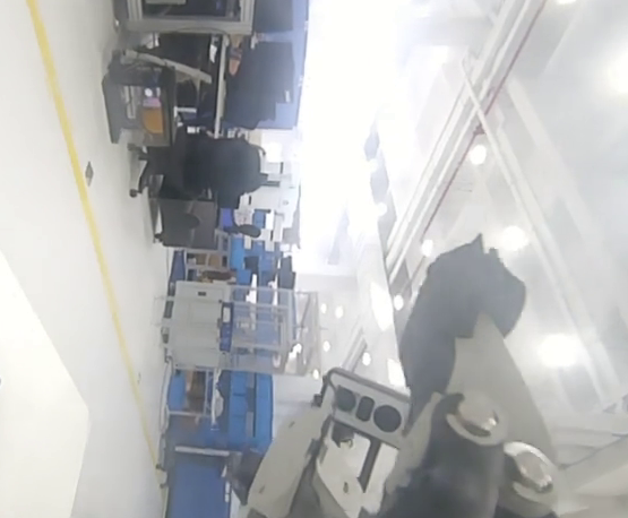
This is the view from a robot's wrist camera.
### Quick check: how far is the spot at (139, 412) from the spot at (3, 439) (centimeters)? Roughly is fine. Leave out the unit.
452

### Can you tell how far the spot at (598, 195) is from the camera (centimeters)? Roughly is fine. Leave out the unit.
494

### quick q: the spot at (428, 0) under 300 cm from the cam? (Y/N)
N

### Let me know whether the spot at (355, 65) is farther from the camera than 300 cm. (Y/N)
Y

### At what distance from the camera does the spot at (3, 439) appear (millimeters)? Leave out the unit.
534

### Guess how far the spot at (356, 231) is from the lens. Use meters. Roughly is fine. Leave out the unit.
7.25

